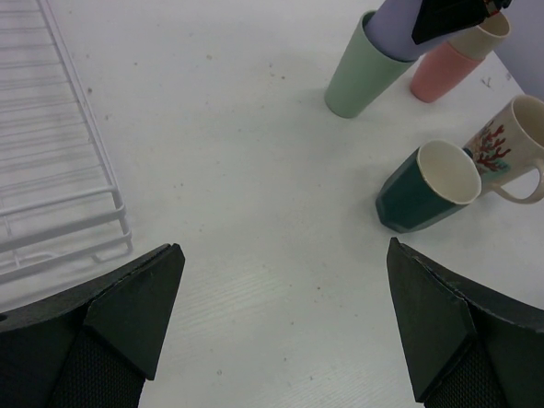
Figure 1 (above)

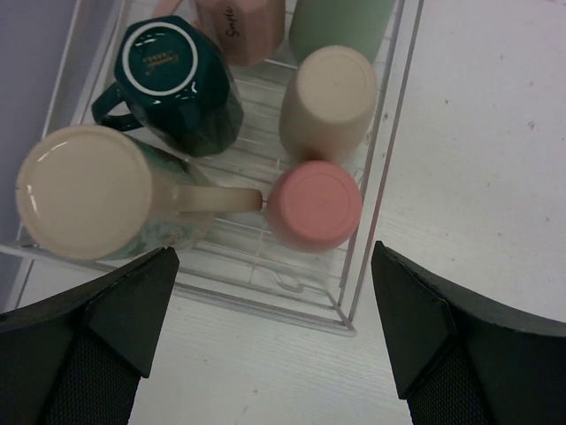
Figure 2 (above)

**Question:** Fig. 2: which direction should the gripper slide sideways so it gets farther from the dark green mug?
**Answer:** right

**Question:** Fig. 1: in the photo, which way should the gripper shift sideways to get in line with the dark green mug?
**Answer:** right

